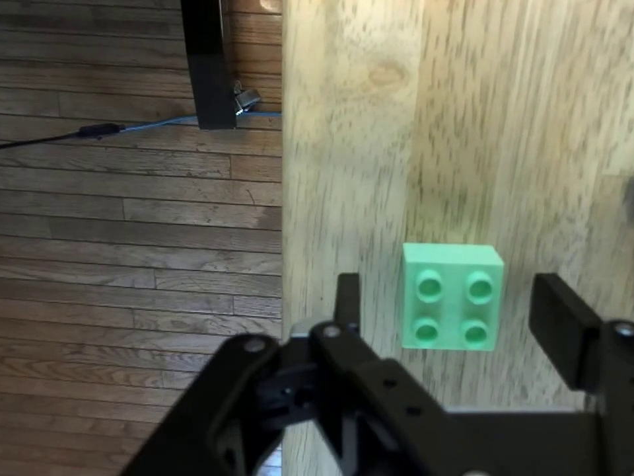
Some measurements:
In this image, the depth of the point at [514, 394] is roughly 18.6 cm.
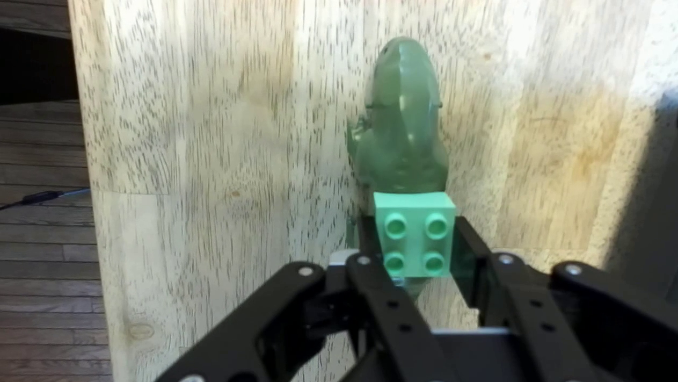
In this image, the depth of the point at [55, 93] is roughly 64.8 cm.
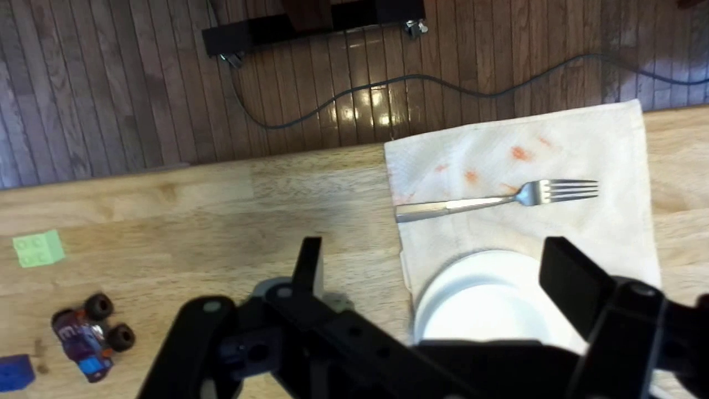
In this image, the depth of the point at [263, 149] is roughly 133.7 cm.
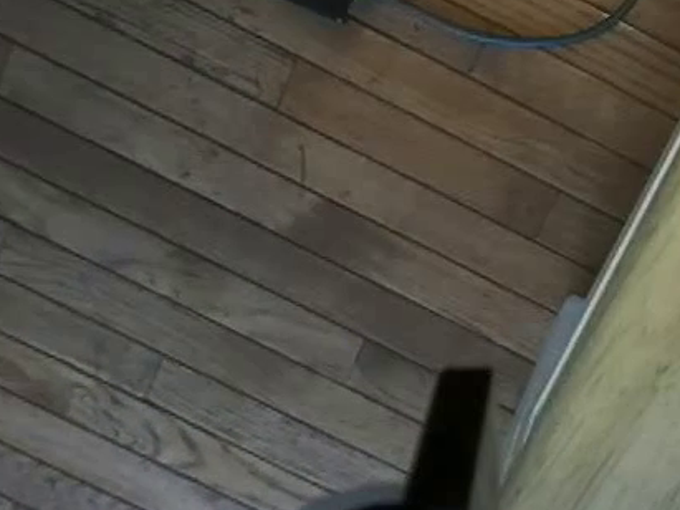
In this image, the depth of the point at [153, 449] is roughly 141.1 cm.
